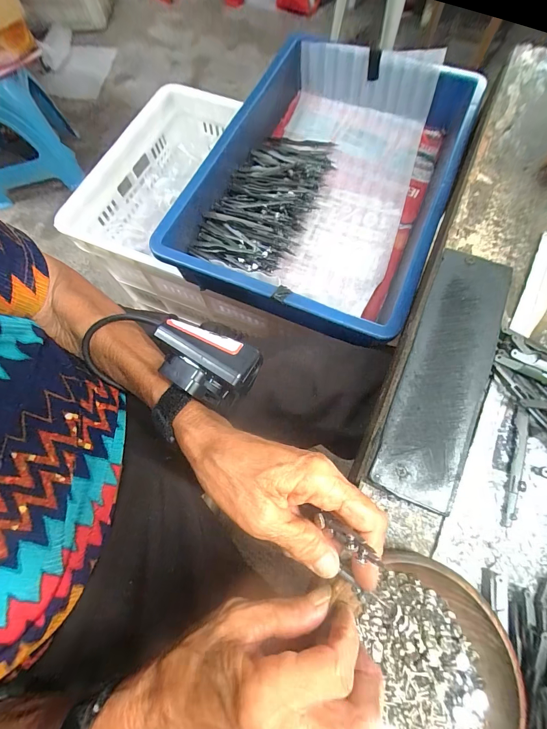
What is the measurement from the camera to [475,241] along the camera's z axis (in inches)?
11.52

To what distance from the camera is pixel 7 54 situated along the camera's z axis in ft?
2.643

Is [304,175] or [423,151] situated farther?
[423,151]

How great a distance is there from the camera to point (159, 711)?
0.159 metres

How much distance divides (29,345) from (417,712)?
1.090ft

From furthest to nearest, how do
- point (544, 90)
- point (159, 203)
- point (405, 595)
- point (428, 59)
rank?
point (159, 203)
point (428, 59)
point (544, 90)
point (405, 595)

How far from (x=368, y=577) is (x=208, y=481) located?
100 mm

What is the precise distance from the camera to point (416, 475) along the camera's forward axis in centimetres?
22.0

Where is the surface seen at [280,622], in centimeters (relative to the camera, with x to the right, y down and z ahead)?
(0.4, 14.5, 17.6)

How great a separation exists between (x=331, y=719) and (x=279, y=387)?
0.739ft

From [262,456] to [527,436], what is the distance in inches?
8.10

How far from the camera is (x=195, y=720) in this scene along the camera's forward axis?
15.1 centimetres

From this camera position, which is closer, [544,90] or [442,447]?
[442,447]

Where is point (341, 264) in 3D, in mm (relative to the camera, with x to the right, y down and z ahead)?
(89, -132, 414)

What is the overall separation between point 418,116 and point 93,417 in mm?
608

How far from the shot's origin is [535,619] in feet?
0.633

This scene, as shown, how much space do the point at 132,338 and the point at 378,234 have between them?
0.351 meters

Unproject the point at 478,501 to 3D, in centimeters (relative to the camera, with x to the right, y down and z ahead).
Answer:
(14.6, 9.7, 22.3)

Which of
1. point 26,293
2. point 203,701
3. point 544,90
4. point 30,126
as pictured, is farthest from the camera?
point 30,126

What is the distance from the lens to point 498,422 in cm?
24.1

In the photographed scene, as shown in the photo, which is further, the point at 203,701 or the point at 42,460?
the point at 42,460

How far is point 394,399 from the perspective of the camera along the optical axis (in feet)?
0.780

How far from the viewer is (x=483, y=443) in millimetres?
234
